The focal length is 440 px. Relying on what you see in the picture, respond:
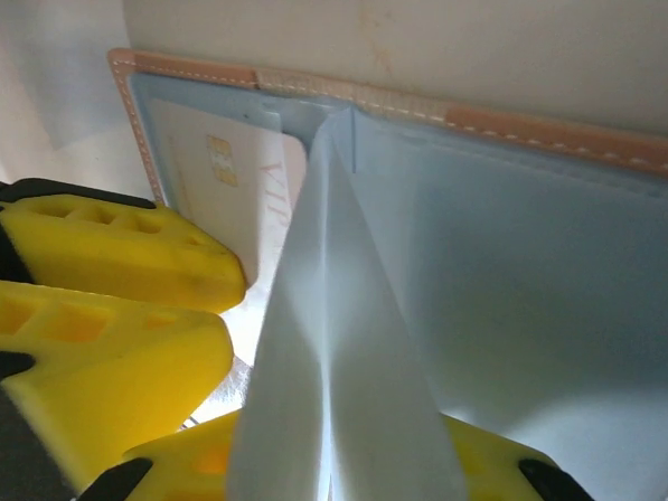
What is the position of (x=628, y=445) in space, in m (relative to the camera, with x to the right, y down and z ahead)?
(0.052, 0.035, 0.078)

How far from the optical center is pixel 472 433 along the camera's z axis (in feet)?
0.233

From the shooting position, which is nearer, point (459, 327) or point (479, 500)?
point (479, 500)

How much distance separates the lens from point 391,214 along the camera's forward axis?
8.8 centimetres

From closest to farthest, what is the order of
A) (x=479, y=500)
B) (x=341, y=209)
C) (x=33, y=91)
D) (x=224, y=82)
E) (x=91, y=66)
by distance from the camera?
(x=479, y=500), (x=341, y=209), (x=224, y=82), (x=91, y=66), (x=33, y=91)

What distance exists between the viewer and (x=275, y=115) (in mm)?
92

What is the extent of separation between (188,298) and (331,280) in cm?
6.1

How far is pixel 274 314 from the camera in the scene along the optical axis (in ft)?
0.244

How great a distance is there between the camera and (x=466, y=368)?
0.313ft

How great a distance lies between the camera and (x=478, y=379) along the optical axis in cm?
9.5

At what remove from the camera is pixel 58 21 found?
0.139 meters

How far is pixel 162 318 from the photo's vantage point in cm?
8.9

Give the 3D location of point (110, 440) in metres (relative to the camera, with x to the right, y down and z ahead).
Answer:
(-0.043, 0.036, 0.083)

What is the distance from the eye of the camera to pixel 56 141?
200mm

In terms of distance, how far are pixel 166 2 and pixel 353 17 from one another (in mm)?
54

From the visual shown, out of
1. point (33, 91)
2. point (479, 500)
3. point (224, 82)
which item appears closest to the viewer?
point (479, 500)

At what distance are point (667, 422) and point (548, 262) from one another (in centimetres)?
3.2

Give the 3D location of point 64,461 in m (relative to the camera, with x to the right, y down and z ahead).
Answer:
(-0.048, 0.038, 0.077)

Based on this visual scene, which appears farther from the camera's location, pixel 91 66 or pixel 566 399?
pixel 91 66

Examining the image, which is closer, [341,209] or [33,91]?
[341,209]

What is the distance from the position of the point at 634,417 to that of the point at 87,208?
0.138 m

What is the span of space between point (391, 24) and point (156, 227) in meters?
0.093
